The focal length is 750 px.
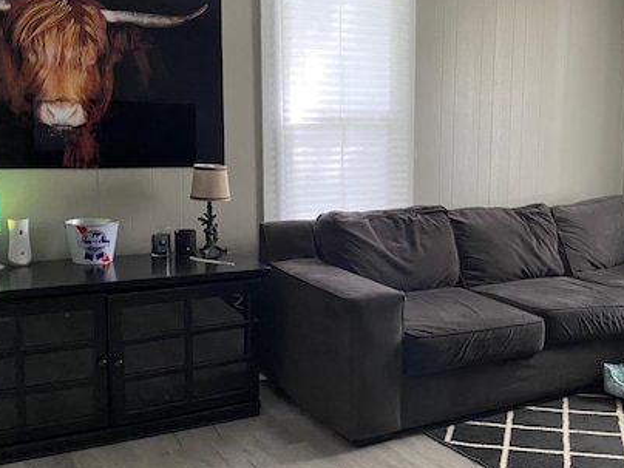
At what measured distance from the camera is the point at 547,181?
4712mm

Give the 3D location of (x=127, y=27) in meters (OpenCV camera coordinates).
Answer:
(-0.82, -0.92, 3.43)

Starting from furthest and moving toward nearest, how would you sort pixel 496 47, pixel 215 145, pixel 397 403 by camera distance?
pixel 496 47, pixel 215 145, pixel 397 403

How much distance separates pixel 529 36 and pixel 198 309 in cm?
270

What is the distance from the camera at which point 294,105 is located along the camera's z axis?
3800mm

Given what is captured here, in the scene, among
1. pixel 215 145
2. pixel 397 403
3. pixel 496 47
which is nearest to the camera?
pixel 397 403

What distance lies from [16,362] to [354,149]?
196cm

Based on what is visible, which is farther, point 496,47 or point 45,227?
point 496,47

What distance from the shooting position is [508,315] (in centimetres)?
323

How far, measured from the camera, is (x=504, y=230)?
4.06m

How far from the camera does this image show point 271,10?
3.69 metres

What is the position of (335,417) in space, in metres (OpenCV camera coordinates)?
(0.10, 0.74, 3.04)

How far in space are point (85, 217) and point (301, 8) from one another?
4.77 ft

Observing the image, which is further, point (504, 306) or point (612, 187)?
point (612, 187)

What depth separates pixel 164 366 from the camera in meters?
3.12

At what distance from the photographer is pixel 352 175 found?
4009 mm

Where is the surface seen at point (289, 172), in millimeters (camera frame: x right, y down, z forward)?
(-110, -313, 3830)

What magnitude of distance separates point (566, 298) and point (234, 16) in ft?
6.87

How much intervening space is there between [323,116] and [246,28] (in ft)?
1.90

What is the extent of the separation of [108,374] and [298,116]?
1573 mm

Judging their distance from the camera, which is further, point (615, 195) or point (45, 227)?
point (615, 195)

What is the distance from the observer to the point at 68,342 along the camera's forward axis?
115 inches

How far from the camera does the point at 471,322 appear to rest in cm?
314
